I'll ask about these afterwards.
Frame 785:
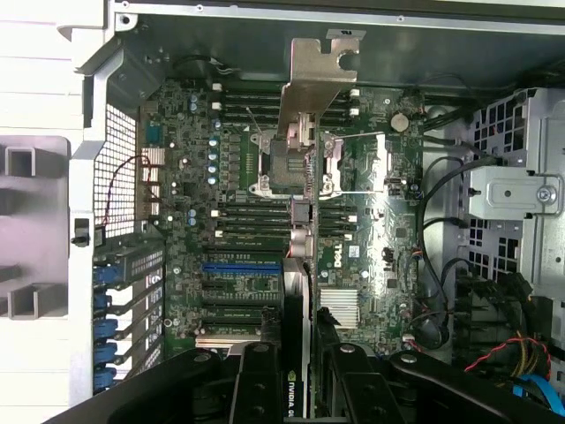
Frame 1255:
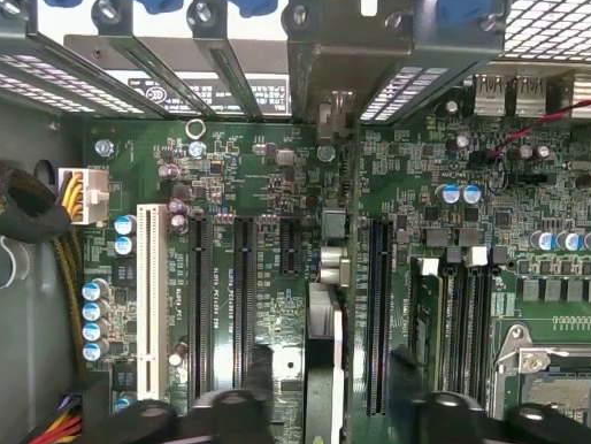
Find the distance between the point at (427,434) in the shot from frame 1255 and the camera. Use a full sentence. In camera coordinates, the point at (427,434) in the shot from frame 1255 has a depth of 8.8 cm.
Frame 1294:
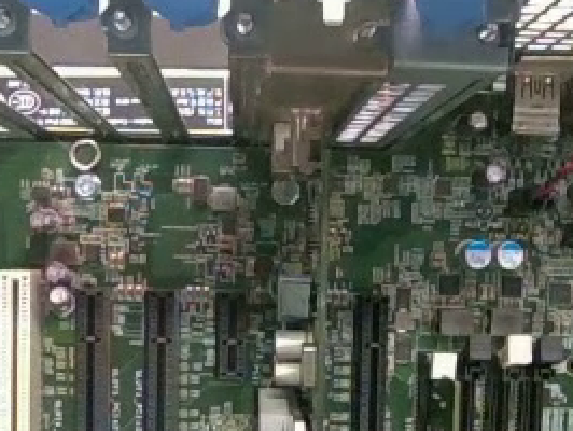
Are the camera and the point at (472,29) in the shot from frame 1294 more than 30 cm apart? Nope.
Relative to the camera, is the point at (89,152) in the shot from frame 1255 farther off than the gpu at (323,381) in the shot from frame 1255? Yep.
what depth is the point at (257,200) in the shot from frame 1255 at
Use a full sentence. The point at (257,200) in the shot from frame 1255 appears at a camera distance of 20.7 cm.
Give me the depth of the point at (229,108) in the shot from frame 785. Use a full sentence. The camera is separated from the point at (229,108) in the shot from frame 785 by 37.7 cm.
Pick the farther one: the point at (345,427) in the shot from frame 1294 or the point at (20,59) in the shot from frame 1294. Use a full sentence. Checking the point at (345,427) in the shot from frame 1294 against the point at (20,59) in the shot from frame 1294, the farther from the camera turns out to be the point at (345,427) in the shot from frame 1294.
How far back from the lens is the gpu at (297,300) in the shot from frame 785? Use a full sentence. As far as I can tell, the gpu at (297,300) in the shot from frame 785 is 13.9 cm from the camera.
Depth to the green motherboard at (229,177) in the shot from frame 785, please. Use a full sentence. Measured from the camera, the green motherboard at (229,177) in the shot from frame 785 is 37.8 cm away.
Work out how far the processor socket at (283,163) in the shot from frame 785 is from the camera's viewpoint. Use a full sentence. As far as I can tell, the processor socket at (283,163) in the shot from frame 785 is 38.4 cm from the camera.
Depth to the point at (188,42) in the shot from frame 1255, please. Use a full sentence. In camera coordinates, the point at (188,42) in the shot from frame 1255 has a depth of 10.5 cm.
